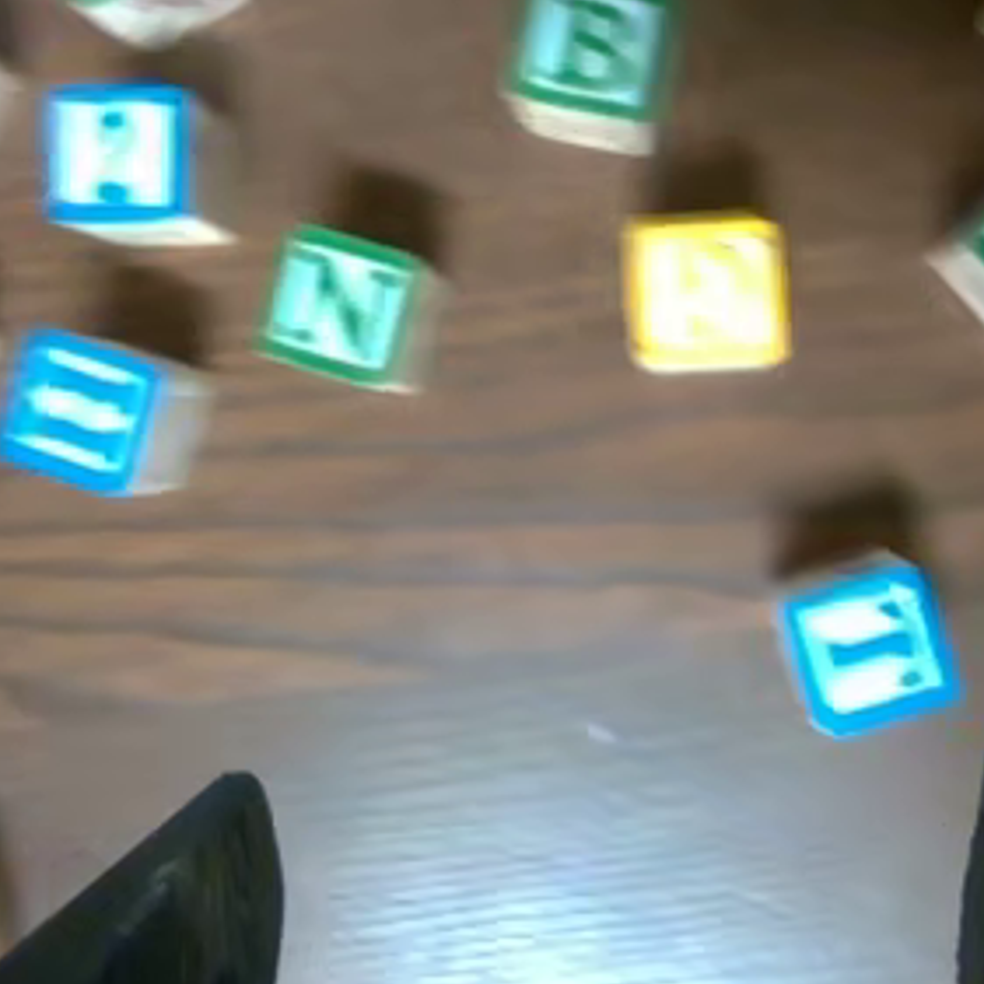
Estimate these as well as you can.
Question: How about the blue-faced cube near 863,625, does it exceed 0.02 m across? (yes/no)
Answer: Yes

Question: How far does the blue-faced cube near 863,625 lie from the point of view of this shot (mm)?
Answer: Estimated at 238 mm.

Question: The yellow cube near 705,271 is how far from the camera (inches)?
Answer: About 9.5 in.

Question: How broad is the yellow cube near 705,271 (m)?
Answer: Maybe 0.033 m.

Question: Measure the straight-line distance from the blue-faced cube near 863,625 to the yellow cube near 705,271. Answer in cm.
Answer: Best guess: 8.1 cm.

